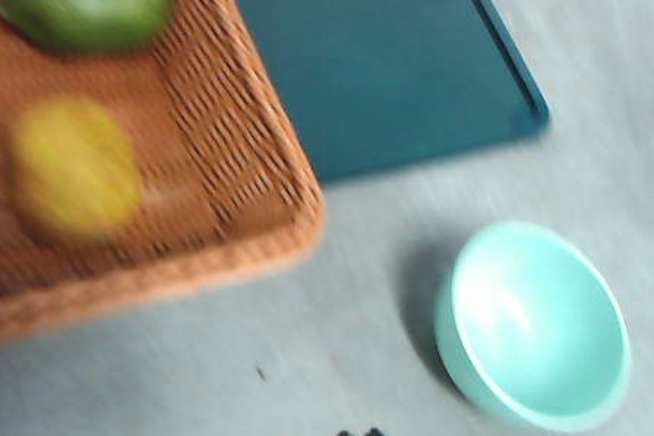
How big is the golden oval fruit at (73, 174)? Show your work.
Physical size ≈ 6.5 cm
Edge pixels: (51, 99), (95, 245)
Apparent size = sqrt((95 - 51)^2 + (245 - 99)^2) = 152 px
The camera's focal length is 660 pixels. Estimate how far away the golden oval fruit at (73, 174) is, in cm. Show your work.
Depth = focal length * physical size / apparent size = 660 * 6.5 / 152 = 28.2 cm
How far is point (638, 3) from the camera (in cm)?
66.5
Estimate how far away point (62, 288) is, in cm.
26.3
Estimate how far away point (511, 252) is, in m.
0.418
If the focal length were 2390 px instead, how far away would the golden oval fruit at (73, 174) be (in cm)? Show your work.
Depth = focal length * physical size / apparent size = 2390 * 6.5 / 152 = 102.2 cm
